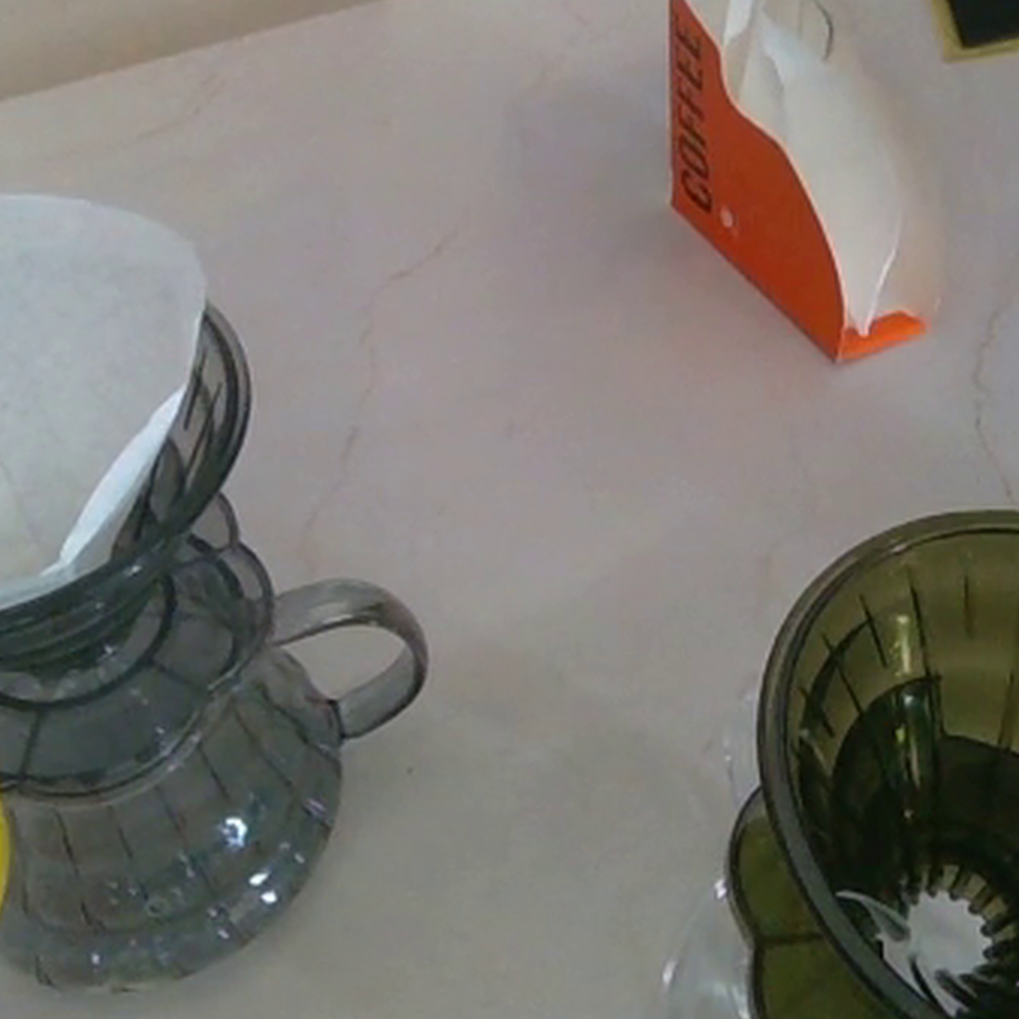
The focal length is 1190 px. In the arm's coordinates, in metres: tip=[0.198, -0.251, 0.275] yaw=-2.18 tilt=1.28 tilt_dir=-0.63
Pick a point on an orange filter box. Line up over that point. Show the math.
Orange filter box: at (800, 176)
Spot straight below the gripper: below the picture
Error right in the picture ≈ 0.098 m
Error up in the picture ≈ 0.350 m
Picture right, in the arm's axes = (cos(yaw), sin(yaw)) = (cos(-2.18), sin(-2.18)) = (-0.572, -0.820)
Picture up, in the arm's axes = (-sin(yaw), cos(yaw)) = (0.820, -0.572)
Move = error right · picture right + error up · picture up = 0.098 · (-0.572, -0.820) + 0.350 · (0.820, -0.572) = (0.231, -0.281) m
New position = tip + move = (0.198, -0.251) + (0.231, -0.281) = (0.429, -0.532) m
Length of the move = √(0.231² + (-0.281)²) = 0.364 m
Lined up before the move (within 0.02 m)? 0.364 ≥ 0.02, so no
